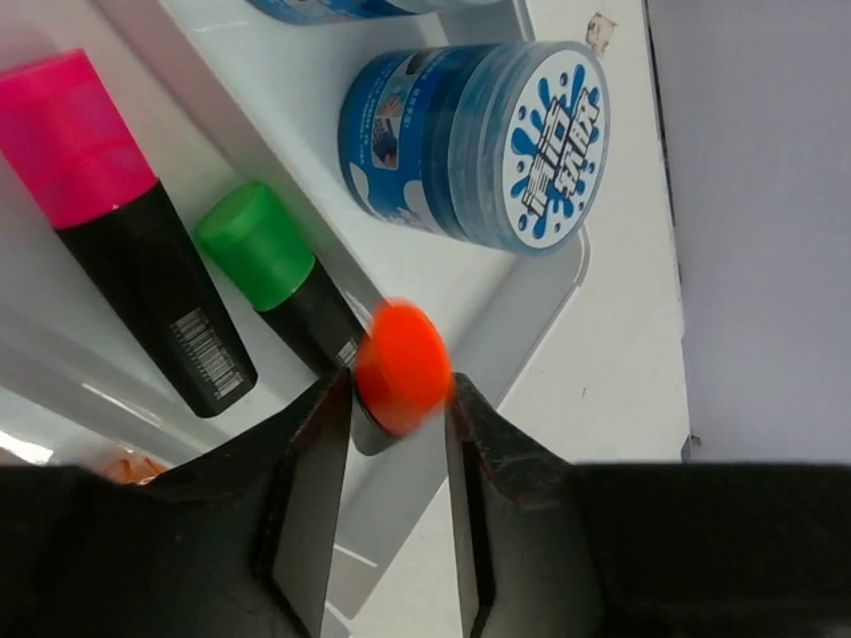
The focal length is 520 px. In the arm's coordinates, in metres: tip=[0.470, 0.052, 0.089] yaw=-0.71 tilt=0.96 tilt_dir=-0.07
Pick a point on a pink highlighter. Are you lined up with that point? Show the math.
Pink highlighter: pixel (67, 140)
Going straight down, the gripper lands at: (396, 382)
Gap right in the image ≈ -0.057 m
Gap up in the image ≈ 0.067 m
Image right, in the arm's axes = (cos(yaw), sin(yaw)) = (cos(-0.71), sin(-0.71)) = (0.758, -0.652)
Image up, in the arm's axes = (-sin(yaw), cos(yaw)) = (0.652, 0.758)
Move = gap right × image right + gap up × image up = -0.057 × (0.758, -0.652) + 0.067 × (0.652, 0.758) = (0.000, 0.088) m
New position = tip + move = (0.470, 0.052) + (0.000, 0.088) = (0.470, 0.140) m
Distance to move = √(0.000² + 0.088²) = 0.088 m
Lined up (within 0.02 m)? 0.088 ≥ 0.02, so no
